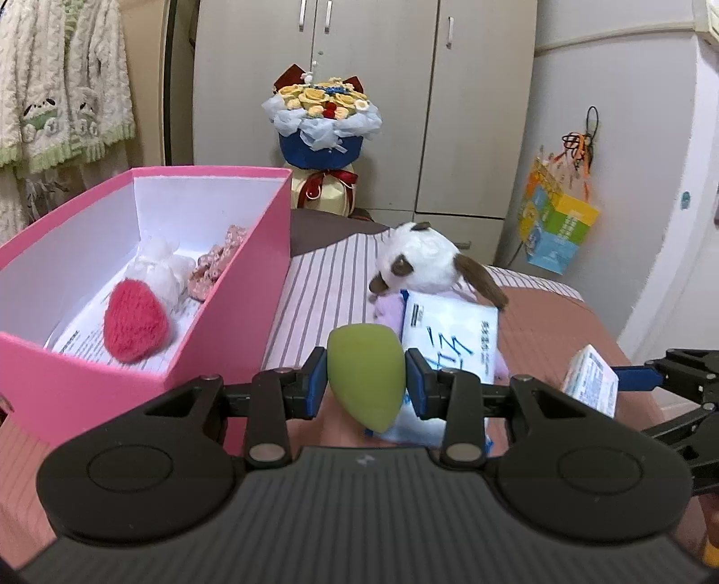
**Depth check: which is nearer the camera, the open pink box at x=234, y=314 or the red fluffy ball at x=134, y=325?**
the open pink box

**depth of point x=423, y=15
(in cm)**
73.3 centimetres

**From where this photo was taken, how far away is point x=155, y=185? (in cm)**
31.8 centimetres

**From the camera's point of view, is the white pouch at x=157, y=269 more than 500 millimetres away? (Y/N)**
N

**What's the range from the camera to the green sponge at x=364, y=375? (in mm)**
137 millimetres

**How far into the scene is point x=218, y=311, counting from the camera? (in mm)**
136 millimetres

